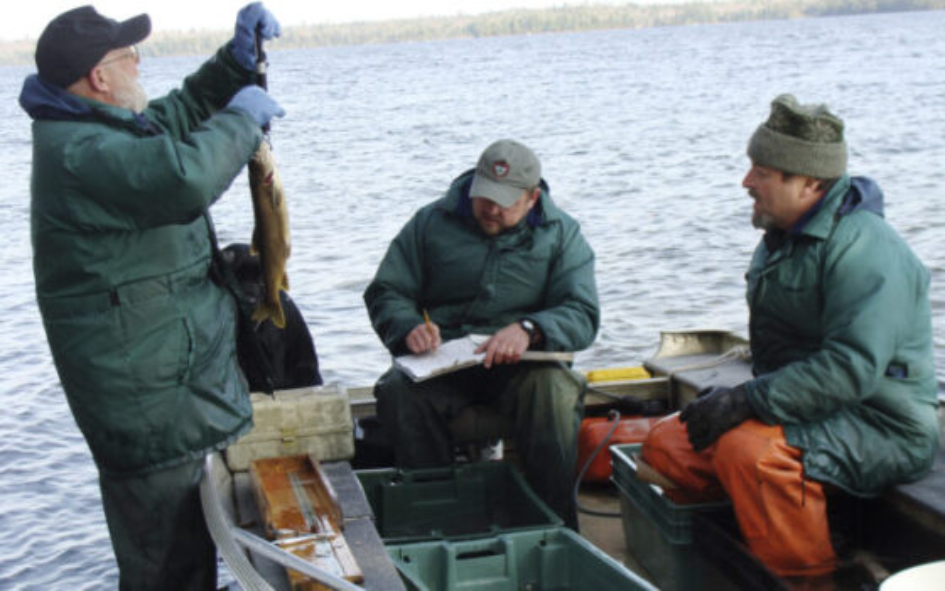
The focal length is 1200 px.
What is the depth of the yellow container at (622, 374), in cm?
552.3
